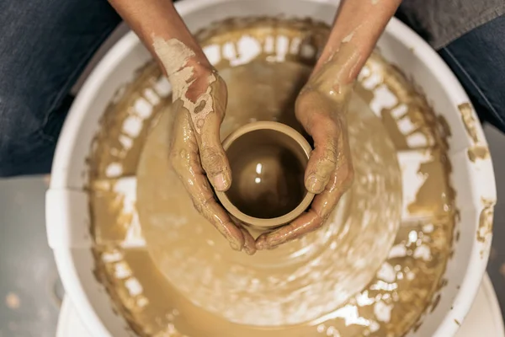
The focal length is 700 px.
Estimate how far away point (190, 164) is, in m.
0.727
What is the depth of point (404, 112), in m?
0.853
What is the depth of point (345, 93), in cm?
77.0
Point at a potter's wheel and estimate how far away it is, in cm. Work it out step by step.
Position in the image: (290, 264)
Edges: (146, 246), (399, 188)
Size in the image = sqrt((399 - 146)^2 + (246 - 188)^2) = 260 px
Real size ≈ 30.0 cm
Distance = focal length * real size / size in the image = 700 * 30.0 / 260 = 80.8 cm
